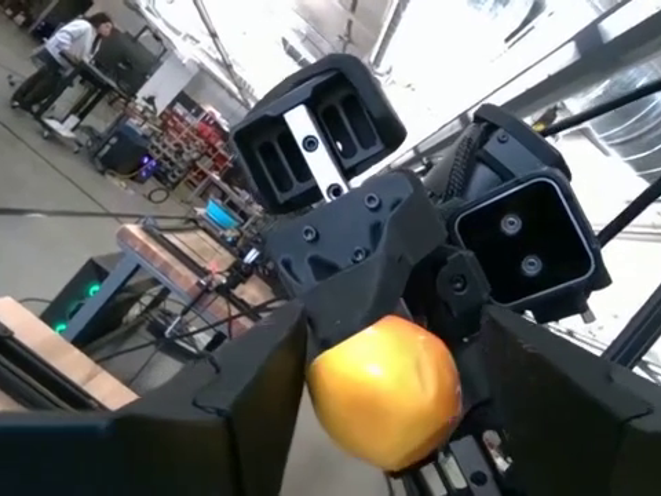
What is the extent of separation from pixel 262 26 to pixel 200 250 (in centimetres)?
383.2

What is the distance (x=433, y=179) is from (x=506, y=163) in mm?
39

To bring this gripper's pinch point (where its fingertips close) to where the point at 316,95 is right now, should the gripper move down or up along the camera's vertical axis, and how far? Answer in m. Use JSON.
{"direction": "up", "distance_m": 0.078}

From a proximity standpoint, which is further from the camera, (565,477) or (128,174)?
(128,174)

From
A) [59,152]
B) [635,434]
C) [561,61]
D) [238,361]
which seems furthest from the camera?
[59,152]

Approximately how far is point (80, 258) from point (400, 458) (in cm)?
364.1

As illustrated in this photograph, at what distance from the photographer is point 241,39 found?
16.333ft

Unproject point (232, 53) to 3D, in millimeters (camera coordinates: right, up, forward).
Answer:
(-1087, 2158, 4994)

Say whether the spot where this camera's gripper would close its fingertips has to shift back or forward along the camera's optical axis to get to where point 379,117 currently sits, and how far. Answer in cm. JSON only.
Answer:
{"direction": "forward", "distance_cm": 5.9}

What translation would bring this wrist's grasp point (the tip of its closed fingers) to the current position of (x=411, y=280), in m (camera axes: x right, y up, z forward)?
(0.017, 0.007, 0.068)

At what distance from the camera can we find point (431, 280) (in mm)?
177

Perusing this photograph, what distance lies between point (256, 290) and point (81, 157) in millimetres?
4195

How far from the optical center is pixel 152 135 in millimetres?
5216

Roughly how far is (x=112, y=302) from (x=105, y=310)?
0.07 m

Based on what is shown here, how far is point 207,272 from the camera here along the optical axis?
1.77 metres

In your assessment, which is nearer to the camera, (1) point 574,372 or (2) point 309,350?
(1) point 574,372

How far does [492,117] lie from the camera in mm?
234

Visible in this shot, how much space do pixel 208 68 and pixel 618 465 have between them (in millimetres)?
5579

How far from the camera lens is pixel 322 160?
0.557ft

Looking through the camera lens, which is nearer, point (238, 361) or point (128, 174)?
point (238, 361)

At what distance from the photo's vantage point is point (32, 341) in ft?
2.24

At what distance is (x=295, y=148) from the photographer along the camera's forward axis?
18.0 centimetres

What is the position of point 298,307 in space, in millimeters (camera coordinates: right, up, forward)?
(-7, -13, 101)

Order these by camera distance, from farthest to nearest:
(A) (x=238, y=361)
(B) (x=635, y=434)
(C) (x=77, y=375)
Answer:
(C) (x=77, y=375), (A) (x=238, y=361), (B) (x=635, y=434)

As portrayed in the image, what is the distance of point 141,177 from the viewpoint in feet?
17.56

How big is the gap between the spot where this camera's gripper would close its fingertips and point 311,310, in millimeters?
21

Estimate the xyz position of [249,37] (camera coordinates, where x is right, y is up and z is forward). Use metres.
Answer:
(-0.888, 2.322, 4.976)
